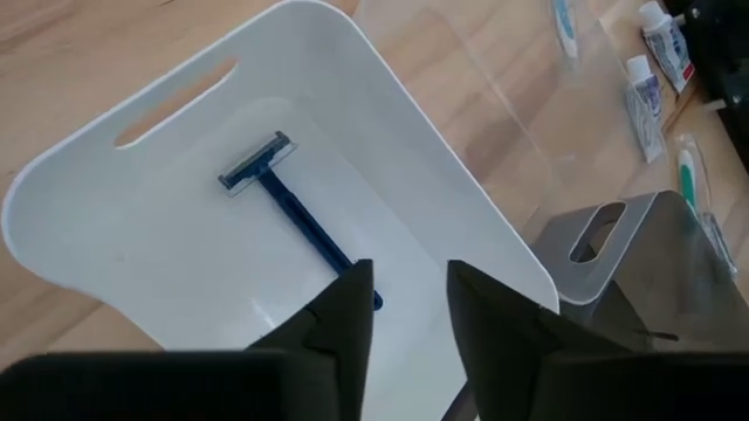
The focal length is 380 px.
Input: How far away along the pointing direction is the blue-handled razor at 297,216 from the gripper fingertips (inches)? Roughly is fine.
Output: Approx. 4 inches
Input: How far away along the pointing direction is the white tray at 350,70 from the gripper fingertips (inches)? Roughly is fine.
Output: Approx. 3 inches
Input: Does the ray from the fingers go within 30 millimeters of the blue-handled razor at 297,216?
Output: No
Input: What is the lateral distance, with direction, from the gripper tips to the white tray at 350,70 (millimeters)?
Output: 23 millimeters to the left
